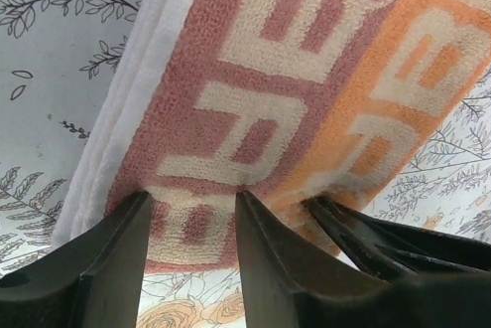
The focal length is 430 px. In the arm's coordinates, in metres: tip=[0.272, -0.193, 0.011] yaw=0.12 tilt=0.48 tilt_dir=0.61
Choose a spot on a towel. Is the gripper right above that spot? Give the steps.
Towel: pixel (334, 10)
Where the gripper would land: (190, 197)
Gap right in the picture ≈ 0.044 m
Gap up in the picture ≈ 0.061 m
Picture right, in the arm's axes = (cos(yaw), sin(yaw)) = (cos(0.12), sin(0.12)) = (0.993, 0.120)
Picture up, in the arm's axes = (-sin(yaw), cos(yaw)) = (-0.120, 0.993)
Move = gap right × picture right + gap up × picture up = 0.044 × (0.993, 0.120) + 0.061 × (-0.120, 0.993) = (0.036, 0.066) m
New position = tip + move = (0.272, -0.193) + (0.036, 0.066) = (0.308, -0.127) m
Length of the move = √(0.036² + 0.066²) = 0.075 m
Lined up (within 0.02 m)? 0.075 ≥ 0.02, so no
